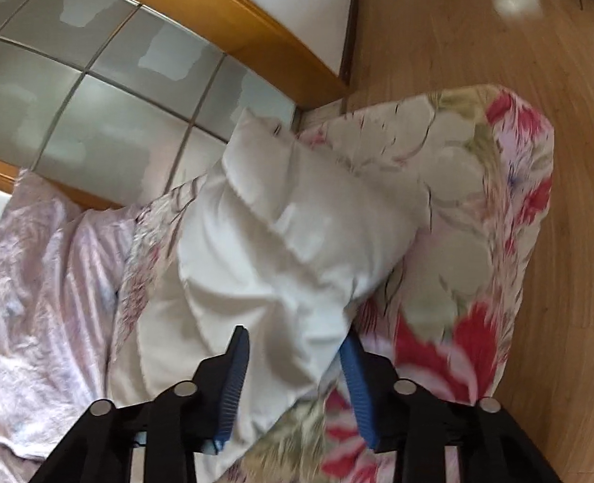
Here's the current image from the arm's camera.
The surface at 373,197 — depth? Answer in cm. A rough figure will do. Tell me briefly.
Roughly 11 cm.
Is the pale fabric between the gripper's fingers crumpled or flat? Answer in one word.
Crumpled
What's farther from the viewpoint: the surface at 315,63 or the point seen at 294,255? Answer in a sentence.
That would be the surface at 315,63.
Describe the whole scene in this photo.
A two-fingered black gripper reaches toward a pale, crumpled piece of fabric lying on a floral-covered surface. Shiny pinkish fabric lies to the left, with gray tiles and wooden trim behind it. A wood-look floor is visible on the right.
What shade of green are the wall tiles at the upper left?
They're gray, not green.
